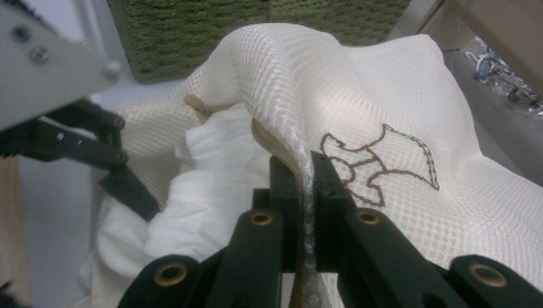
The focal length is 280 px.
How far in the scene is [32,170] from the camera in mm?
239

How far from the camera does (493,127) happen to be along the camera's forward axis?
4.325 ft

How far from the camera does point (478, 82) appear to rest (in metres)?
1.471

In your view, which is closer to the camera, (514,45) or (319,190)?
(319,190)

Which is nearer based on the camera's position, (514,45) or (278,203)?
(278,203)

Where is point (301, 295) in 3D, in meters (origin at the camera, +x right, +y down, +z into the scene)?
(0.009, 0.042, 0.083)

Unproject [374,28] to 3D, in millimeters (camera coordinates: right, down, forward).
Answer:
(149, -180, 399)

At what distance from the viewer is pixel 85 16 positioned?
1.088 ft

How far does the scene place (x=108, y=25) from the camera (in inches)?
13.14

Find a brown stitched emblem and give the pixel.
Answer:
(378, 167)

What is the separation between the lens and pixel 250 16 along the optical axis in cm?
29.6

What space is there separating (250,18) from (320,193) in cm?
27.3

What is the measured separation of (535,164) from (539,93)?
355 millimetres

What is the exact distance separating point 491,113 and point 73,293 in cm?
172.4

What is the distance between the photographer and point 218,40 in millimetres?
302

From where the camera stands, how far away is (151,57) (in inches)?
11.09

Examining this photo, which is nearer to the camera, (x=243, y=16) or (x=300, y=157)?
(x=300, y=157)
